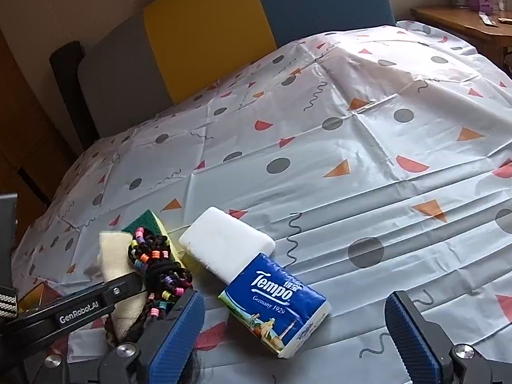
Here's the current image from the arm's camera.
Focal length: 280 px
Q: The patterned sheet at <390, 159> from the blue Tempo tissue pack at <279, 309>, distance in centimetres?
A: 20.1 cm
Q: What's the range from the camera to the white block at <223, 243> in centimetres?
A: 25.7 cm
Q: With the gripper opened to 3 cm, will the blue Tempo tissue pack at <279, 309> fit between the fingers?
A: no
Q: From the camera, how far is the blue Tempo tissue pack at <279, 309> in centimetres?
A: 19.0 cm
